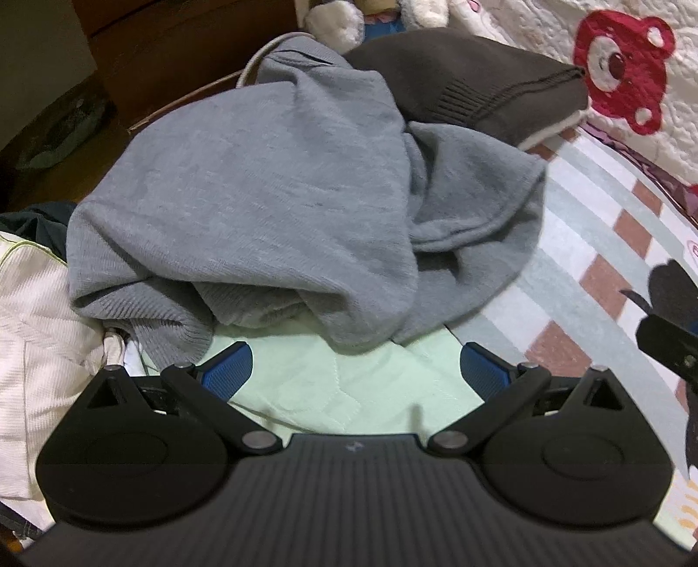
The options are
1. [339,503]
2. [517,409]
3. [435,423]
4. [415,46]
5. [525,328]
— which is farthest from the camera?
[415,46]

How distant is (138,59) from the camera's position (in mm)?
327

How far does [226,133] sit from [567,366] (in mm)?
378

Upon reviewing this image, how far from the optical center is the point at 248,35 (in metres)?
0.42

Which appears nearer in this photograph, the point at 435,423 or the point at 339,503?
the point at 339,503

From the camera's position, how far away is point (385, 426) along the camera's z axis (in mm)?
198

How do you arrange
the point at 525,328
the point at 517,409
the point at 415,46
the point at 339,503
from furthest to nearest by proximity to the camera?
1. the point at 415,46
2. the point at 525,328
3. the point at 517,409
4. the point at 339,503

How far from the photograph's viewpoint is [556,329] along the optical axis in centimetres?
24.3

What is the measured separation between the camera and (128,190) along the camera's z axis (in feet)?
0.82

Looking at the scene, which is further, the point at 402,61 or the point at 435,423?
the point at 402,61

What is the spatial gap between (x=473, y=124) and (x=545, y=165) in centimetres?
8.7

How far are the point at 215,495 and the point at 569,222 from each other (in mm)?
380

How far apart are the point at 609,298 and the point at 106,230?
47.7 centimetres

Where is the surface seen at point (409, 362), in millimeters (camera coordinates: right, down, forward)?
(39, 65, 224)

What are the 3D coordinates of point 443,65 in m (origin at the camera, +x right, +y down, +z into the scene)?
(0.103, -0.237, 0.309)

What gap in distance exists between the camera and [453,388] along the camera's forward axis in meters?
0.21

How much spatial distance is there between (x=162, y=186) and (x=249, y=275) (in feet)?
0.47

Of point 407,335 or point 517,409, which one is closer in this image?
point 517,409

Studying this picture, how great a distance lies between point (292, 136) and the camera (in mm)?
277

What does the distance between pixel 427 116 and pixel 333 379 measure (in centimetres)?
27.5

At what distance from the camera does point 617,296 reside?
25.0 cm

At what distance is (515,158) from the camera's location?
25.9cm

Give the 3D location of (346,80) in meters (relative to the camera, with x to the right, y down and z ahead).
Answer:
(-0.009, -0.204, 0.306)
